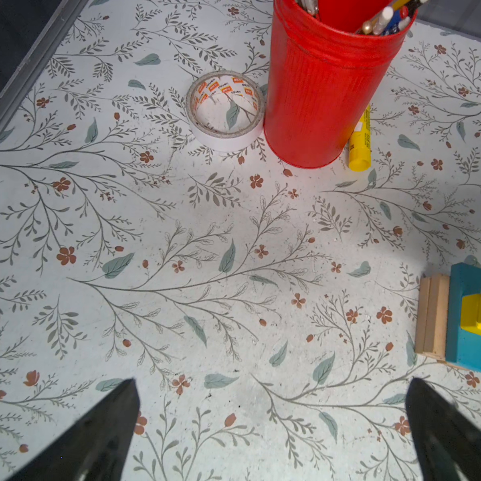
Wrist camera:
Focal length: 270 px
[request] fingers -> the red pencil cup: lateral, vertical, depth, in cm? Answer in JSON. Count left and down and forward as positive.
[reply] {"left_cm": -4.7, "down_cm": -10.7, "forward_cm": 17.9}
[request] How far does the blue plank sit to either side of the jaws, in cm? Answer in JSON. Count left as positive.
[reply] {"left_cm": -17.6}
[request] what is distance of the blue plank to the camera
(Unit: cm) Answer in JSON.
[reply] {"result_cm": 24.2}
